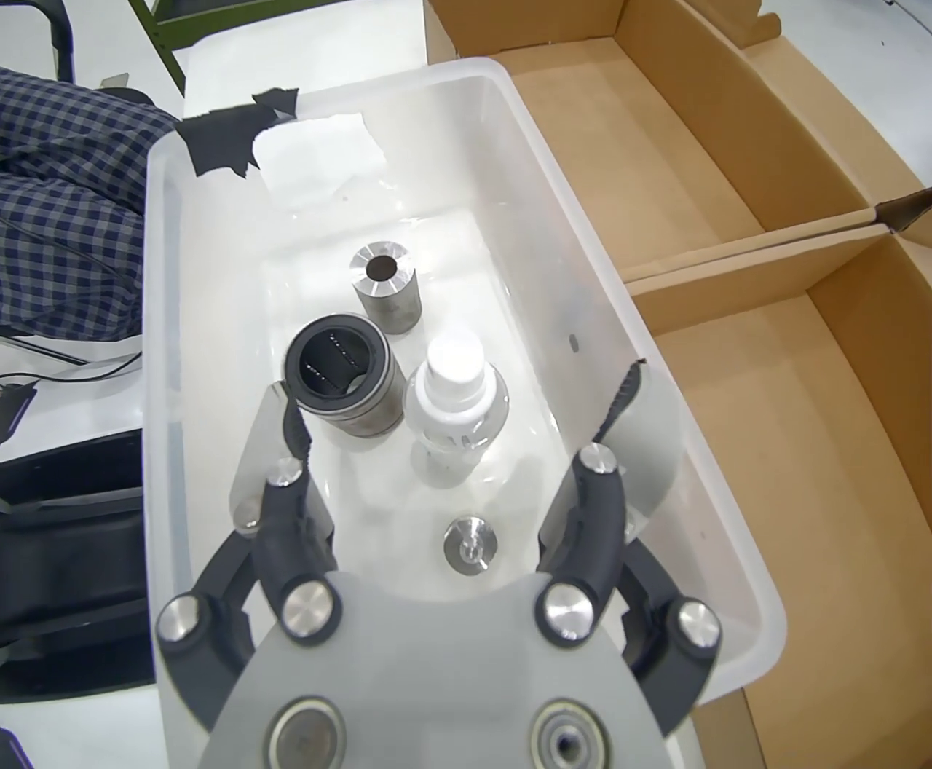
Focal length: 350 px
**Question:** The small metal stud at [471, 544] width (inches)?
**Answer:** About 1.0 inches

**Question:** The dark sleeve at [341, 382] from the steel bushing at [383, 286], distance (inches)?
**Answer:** About 2.5 inches

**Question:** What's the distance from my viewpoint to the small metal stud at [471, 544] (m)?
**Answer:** About 0.154 metres

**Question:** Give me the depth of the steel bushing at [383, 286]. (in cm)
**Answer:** About 19.3 centimetres

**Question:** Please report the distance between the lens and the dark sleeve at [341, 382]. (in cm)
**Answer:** About 21.1 centimetres

